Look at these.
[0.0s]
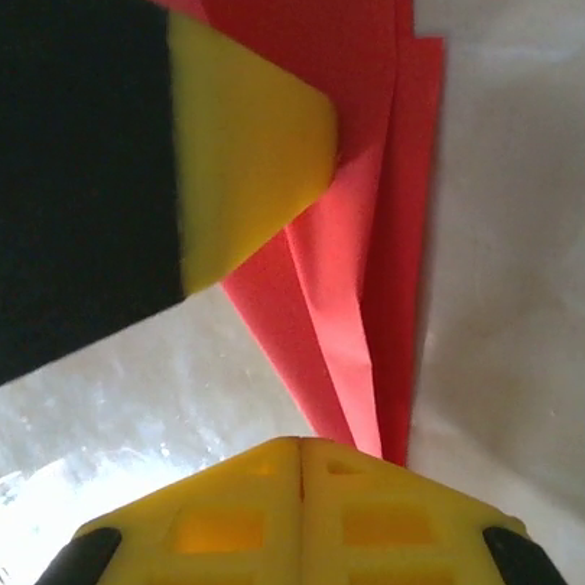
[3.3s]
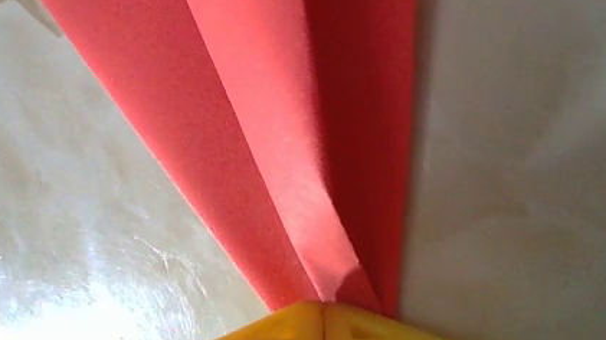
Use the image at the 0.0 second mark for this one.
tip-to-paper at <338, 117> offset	1 cm to the right, 5 cm up, 3 cm forward.
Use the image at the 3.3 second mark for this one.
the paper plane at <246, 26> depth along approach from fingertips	1 cm.
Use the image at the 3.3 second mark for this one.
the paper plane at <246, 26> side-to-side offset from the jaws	1 cm to the left.
